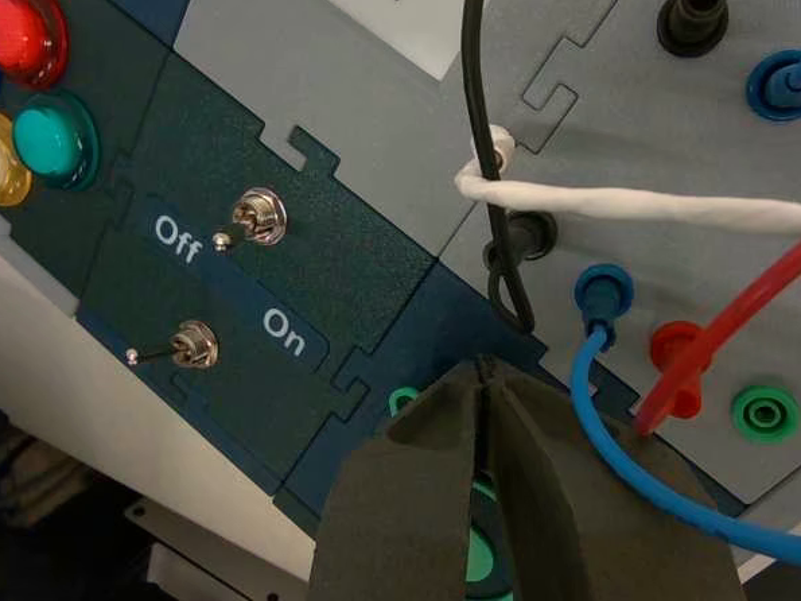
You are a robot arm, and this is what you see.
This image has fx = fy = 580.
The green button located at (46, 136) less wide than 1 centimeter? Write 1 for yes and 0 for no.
0
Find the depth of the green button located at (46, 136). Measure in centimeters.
17.9 centimeters
